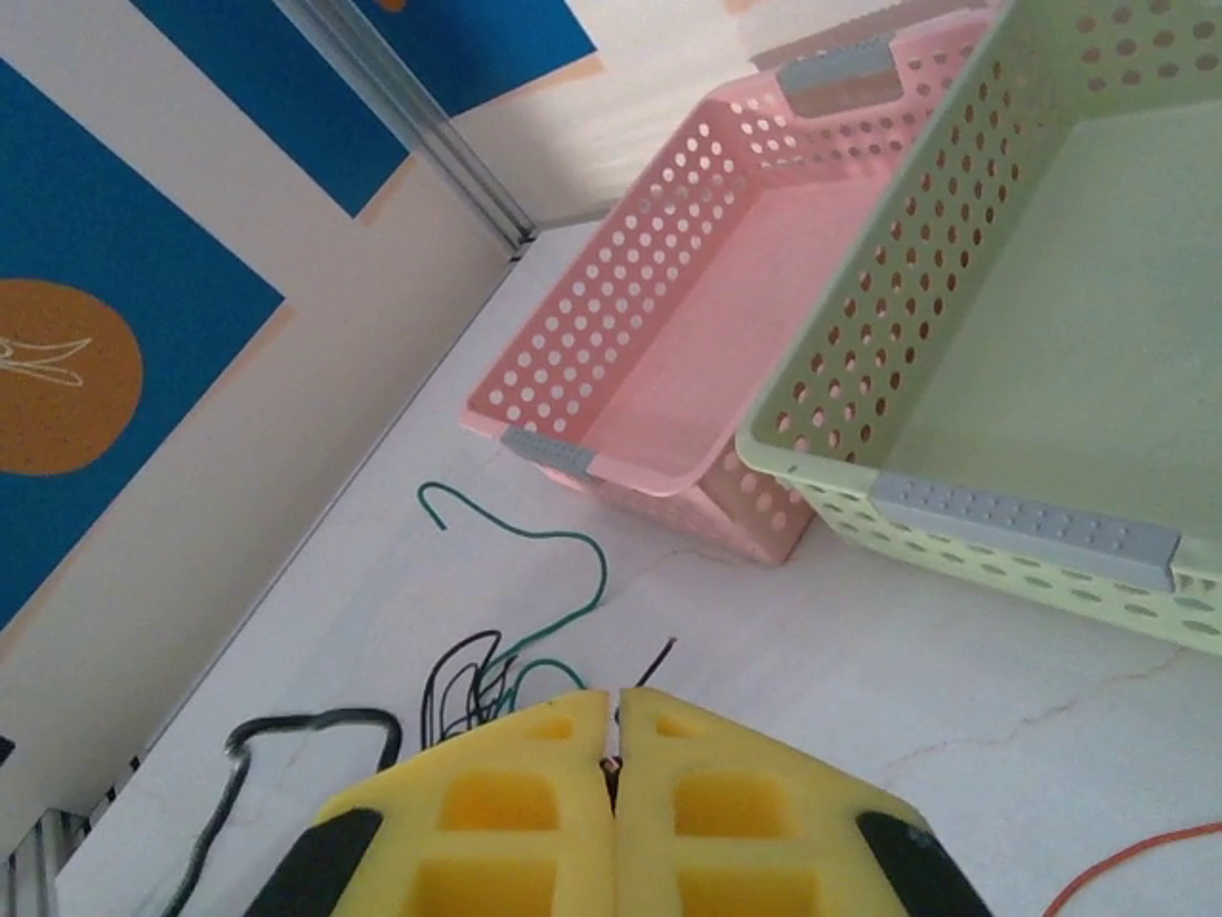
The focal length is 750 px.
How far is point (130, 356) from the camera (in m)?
0.651
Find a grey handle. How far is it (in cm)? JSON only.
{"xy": [1131, 553], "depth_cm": 17.7}
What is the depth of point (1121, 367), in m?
0.293
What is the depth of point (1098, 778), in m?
0.223
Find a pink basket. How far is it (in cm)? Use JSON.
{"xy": [625, 383], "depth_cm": 50.1}
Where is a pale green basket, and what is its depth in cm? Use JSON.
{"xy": [995, 402], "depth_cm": 31.8}
